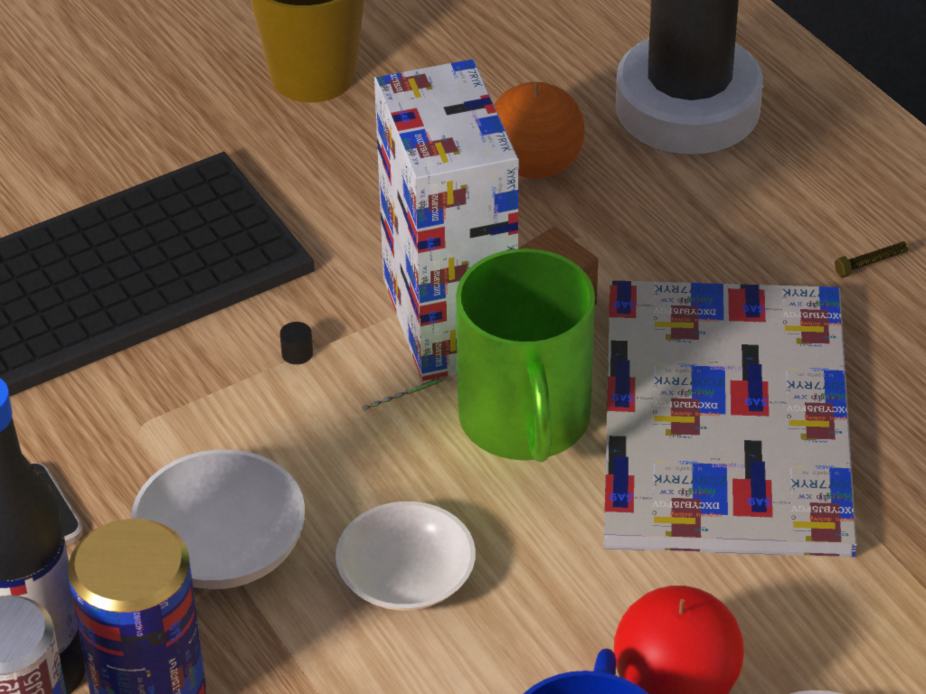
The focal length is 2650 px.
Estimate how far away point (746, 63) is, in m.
1.875
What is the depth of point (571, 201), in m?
1.827
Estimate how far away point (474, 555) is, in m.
1.578
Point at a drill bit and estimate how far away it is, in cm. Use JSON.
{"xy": [406, 392], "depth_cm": 169.6}
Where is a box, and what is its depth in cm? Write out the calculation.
Position in the image: (440, 198)
Edge pixels: (443, 65), (457, 373)
Size in pixels = sqrt((457 - 443)^2 + (373 - 65)^2) = 308 px
Actual size: about 20.1 cm
Distance from the camera = focal length * actual size / size in pixels = 2650 * 20.1 / 308 = 172.9 cm
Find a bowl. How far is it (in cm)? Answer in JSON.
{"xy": [226, 513], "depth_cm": 162.4}
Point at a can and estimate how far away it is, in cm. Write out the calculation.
Position in the image: (137, 610)
Edge pixels: (76, 618), (195, 602)
Size in pixels = sqrt((195 - 76)^2 + (618 - 602)^2) = 120 px
Actual size: about 6.5 cm
Distance from the camera = focal length * actual size / size in pixels = 2650 * 6.5 / 120 = 143.5 cm
